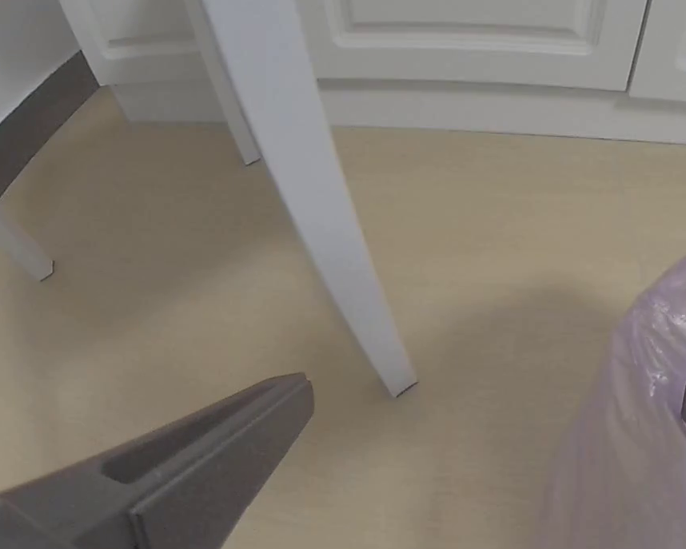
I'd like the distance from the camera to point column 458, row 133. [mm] 515 mm
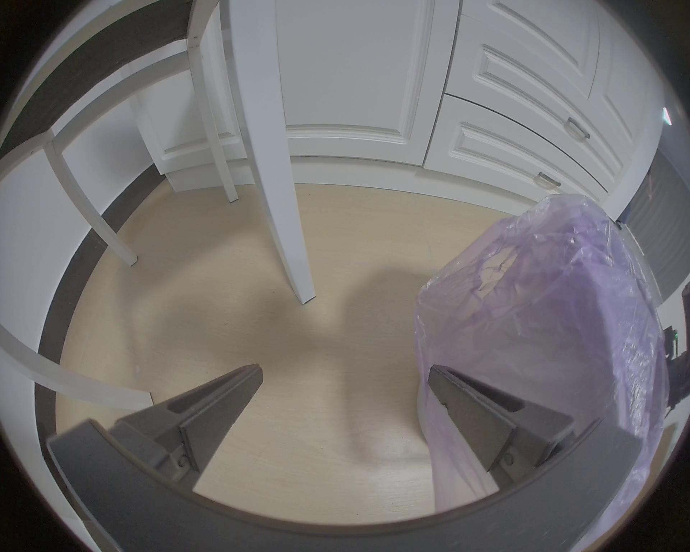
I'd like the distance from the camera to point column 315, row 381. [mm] 226 mm
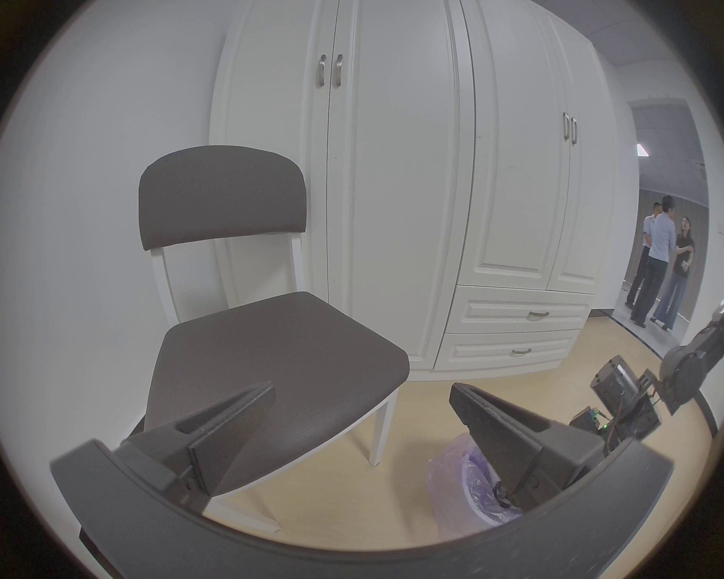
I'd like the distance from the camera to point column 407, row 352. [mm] 692 mm
